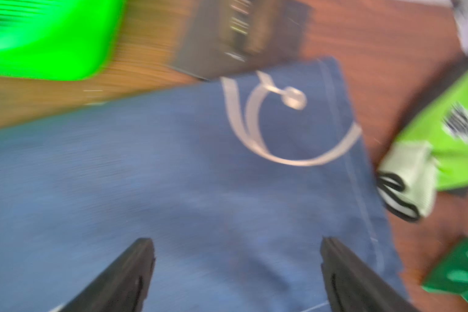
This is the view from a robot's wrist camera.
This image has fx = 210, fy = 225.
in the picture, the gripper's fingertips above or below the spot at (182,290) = above
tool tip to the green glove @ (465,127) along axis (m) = 0.145
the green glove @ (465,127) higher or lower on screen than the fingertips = higher
